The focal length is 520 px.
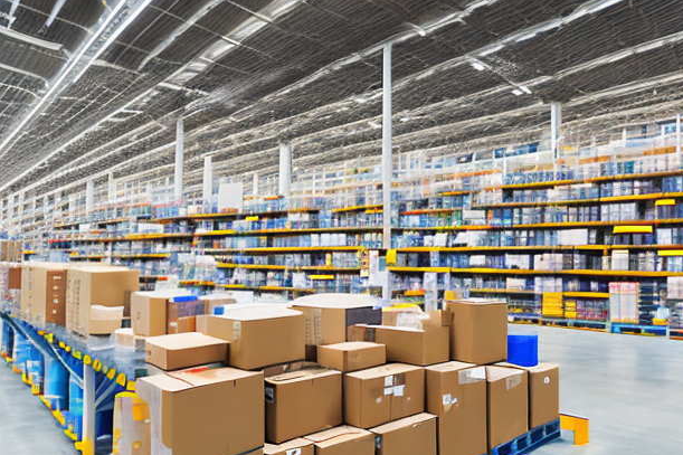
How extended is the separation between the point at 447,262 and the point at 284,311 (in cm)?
757

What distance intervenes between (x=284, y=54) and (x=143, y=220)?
7.17 m

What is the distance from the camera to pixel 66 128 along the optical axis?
562 inches

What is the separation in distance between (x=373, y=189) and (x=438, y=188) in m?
1.27

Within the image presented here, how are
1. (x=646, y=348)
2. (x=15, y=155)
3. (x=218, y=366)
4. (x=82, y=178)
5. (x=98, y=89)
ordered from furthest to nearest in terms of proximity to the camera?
(x=82, y=178) > (x=15, y=155) > (x=98, y=89) > (x=646, y=348) > (x=218, y=366)

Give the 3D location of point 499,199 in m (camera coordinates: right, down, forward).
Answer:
(2.86, -0.51, 9.26)

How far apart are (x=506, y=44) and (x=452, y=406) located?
7.10 m

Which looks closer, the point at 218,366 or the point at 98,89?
the point at 218,366

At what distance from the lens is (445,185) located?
976 centimetres

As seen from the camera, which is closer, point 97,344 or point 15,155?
point 97,344

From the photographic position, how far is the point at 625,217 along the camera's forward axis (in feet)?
26.2

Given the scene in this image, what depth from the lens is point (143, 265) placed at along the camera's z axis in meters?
14.5

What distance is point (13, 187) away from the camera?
93.2 feet

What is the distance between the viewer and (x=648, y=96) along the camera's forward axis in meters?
10.6

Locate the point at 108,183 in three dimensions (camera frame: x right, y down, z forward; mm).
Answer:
(-10324, -1968, 23942)

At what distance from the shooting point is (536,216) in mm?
8931

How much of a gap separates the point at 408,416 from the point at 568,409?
1981 millimetres

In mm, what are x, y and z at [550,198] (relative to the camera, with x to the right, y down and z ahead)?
(3590, -499, 8728)

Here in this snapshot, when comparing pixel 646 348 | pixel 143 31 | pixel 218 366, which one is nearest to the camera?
pixel 218 366

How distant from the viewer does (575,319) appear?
863 cm

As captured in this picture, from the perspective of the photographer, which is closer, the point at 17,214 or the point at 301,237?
the point at 301,237

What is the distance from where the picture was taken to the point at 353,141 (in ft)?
52.1

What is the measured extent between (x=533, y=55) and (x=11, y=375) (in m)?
8.76
